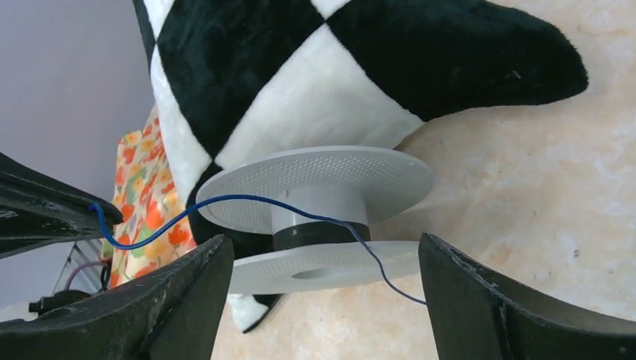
From where the picture was taken, the surface at (20,2) is about 60 centimetres away.
A straight line from the surface at (20,2) to the surface at (300,183) would be 62 centimetres long.
From the lens, the surface at (616,78) is about 30 centimetres away.
The straight-line distance between the surface at (50,127) and the surface at (597,27) is 81 centimetres.
The vector from the surface at (616,78) to the surface at (18,292) has a length of 98 centimetres.
Comparing the surface at (50,127) and the surface at (288,331), the more distant object is the surface at (50,127).
From the viewpoint of this photo, the surface at (597,27) is 32 centimetres away.
Of the surface at (300,183) and the surface at (18,292), the one farther from the camera is the surface at (18,292).
